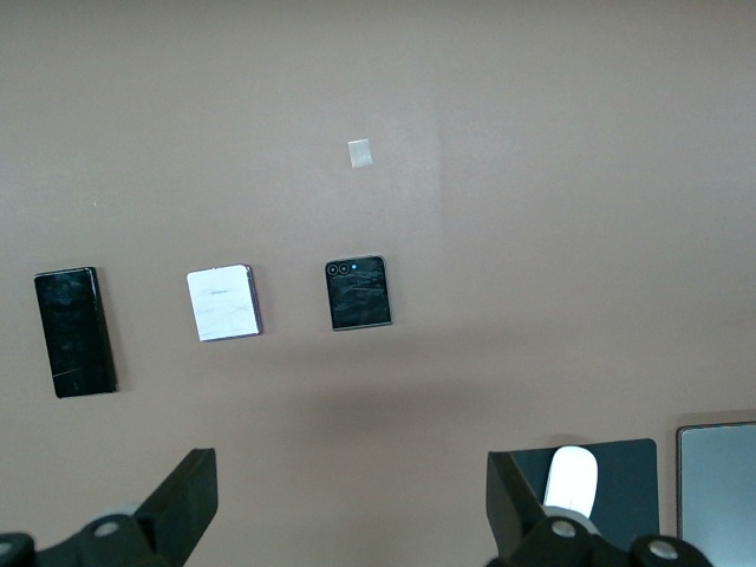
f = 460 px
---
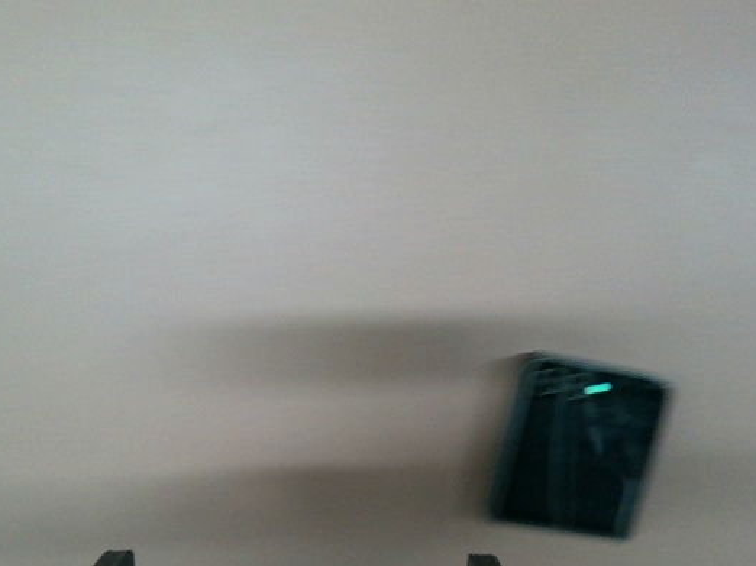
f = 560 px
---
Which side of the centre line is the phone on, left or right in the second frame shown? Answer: Right.
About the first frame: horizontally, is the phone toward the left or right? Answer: Left.
